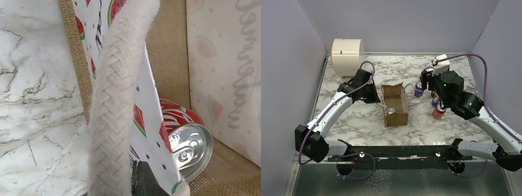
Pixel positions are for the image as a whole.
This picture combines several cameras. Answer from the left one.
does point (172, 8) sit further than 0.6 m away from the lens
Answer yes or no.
no
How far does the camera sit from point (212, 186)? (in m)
approx. 0.222 m
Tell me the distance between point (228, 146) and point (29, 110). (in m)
approx. 0.202 m
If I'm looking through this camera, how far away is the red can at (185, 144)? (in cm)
approx. 21.7 cm
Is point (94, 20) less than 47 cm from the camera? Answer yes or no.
yes
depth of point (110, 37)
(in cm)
approx. 8.1 cm
